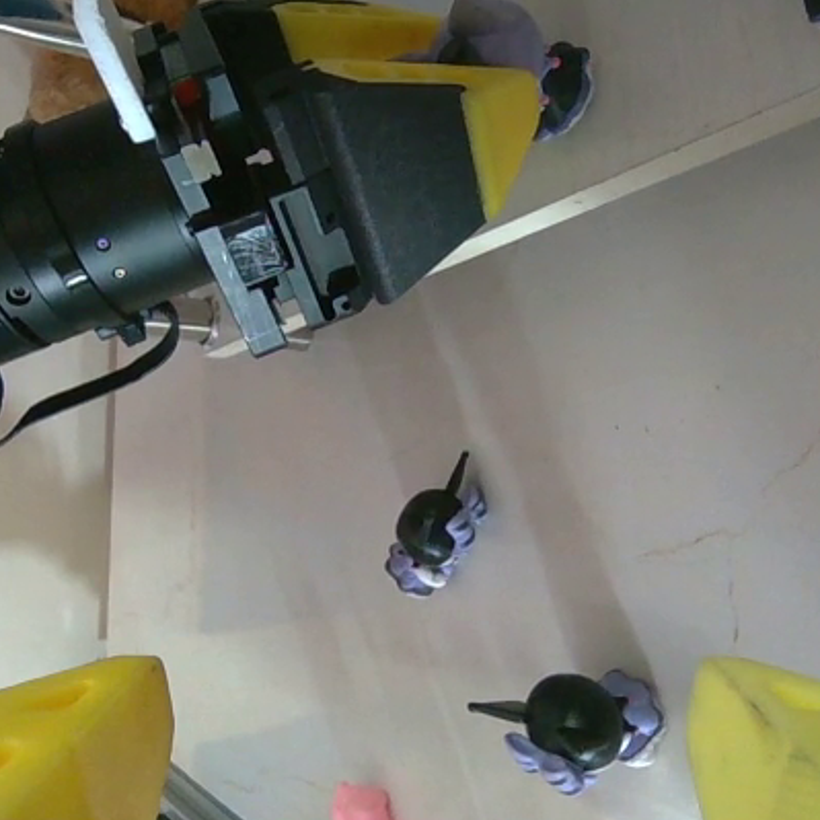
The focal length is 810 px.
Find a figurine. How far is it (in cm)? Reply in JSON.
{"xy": [584, 724], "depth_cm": 27.3}
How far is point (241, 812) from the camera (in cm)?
55.2
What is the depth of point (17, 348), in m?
0.216
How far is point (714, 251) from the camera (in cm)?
29.0
